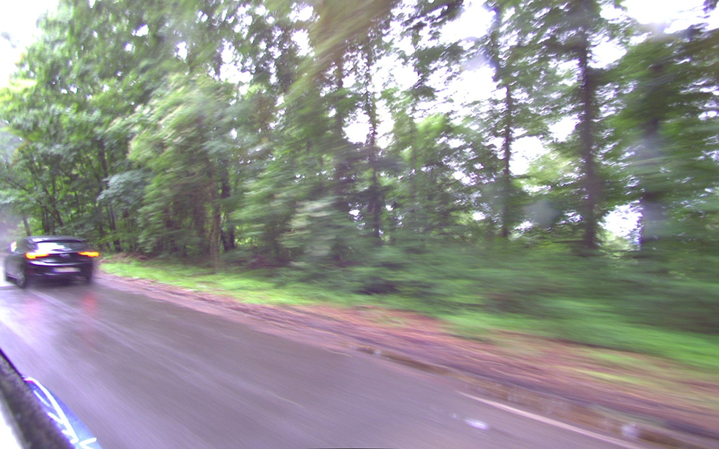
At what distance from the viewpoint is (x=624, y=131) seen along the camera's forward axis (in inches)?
635

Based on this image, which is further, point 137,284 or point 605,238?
point 137,284

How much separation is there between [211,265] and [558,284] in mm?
14291

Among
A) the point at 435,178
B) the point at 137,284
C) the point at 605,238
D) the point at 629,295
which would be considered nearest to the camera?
the point at 629,295

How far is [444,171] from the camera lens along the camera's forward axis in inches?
693

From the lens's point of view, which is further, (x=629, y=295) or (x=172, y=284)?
(x=172, y=284)

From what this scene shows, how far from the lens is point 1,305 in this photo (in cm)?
826

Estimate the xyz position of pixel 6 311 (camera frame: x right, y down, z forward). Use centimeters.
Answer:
(-694, 172, 748)

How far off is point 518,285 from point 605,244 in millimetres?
5712

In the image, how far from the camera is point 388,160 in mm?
10202

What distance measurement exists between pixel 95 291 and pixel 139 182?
28.6ft

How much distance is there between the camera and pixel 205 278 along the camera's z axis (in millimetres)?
13454

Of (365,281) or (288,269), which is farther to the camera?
(288,269)

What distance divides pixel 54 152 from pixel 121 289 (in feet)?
59.8

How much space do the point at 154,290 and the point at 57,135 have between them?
16187 mm

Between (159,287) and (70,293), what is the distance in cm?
215

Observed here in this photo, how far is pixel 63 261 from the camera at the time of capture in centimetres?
994

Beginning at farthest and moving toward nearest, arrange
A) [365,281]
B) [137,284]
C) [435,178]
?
[435,178] → [137,284] → [365,281]

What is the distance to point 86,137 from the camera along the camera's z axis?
1949 centimetres

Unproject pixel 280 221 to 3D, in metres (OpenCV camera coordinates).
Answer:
(-2.34, -0.06, 11.91)

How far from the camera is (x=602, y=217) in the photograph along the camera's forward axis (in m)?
9.88

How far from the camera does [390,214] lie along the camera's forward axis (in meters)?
10.8

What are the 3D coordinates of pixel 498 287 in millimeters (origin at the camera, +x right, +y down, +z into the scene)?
(3176, 1382, 8194)
